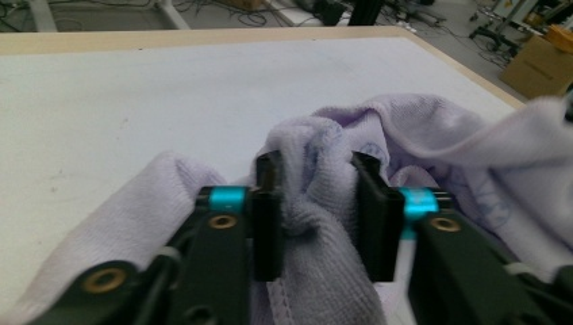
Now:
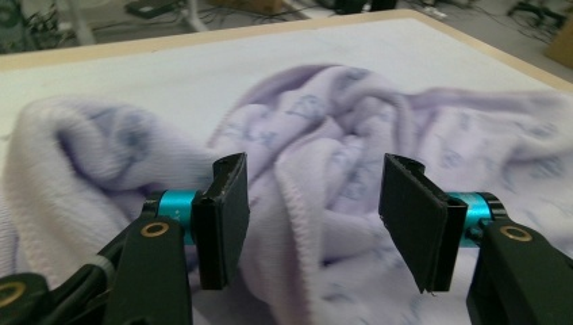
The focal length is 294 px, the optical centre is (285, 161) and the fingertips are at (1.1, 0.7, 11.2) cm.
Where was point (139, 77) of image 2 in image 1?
[124, 80]
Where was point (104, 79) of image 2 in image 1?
[81, 79]
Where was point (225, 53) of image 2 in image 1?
[221, 59]
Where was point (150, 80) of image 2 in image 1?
[137, 85]
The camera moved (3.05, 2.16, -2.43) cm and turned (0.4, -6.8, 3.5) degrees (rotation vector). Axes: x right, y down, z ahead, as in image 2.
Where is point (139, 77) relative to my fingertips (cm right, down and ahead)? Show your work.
Match in image 1: (124, 80)
Lens distortion: small
Corrected for the turn = (124, 80) rotated by (-0.4, 6.8, -3.5) degrees = (163, 95)
Disparity in x = 163 - 139 = 24 px
Pixels from centre = 163 - 285 = -122 px
Depth = (focal length · move right - pixels from centre · move ahead) / disparity = (294 · 3.05 - (-122) · (-2.43)) / 24 = (896.7 - 296.46) / 24 = 600.24 / 24 = 25.0 cm
Right of the camera = (x - centre x) · depth / focal length = (139 - 285) · 25.0 / 294 = -12.4 cm
Down from the camera = (y - centre y) · depth / focal length = (77 - 161) · 25.0 / 294 = -7.1 cm
From the fingertips = (right, down, depth) - fingertips = (-12.4, -7.1, 25.0) - (1.1, 0.7, 11.2) = (-13.5, -7.8, 13.8) cm
Between the fingers? no
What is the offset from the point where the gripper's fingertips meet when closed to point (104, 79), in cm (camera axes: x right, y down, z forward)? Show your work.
Match in image 1: (81, 79)
Lens distortion: small
Corrected for the turn = (81, 79) rotated by (-0.4, 6.8, -3.5) degrees = (125, 98)
Disparity in x = 125 - 104 = 21 px
Pixels from centre = 125 - 285 = -160 px
Depth = (focal length · move right - pixels from centre · move ahead) / disparity = (294 · 3.05 - (-160) · (-2.43)) / 21 = (896.7 - 388.8) / 21 = 507.9 / 21 = 24.2 cm
Right of the camera ≈ -15.1 cm
Down from the camera ≈ -6.8 cm
From the fingertips = (right, down, depth) - fingertips = (-15.1, -6.8, 24.2) - (1.1, 0.7, 11.2) = (-16.2, -7.5, 13.0) cm
Between the fingers? no
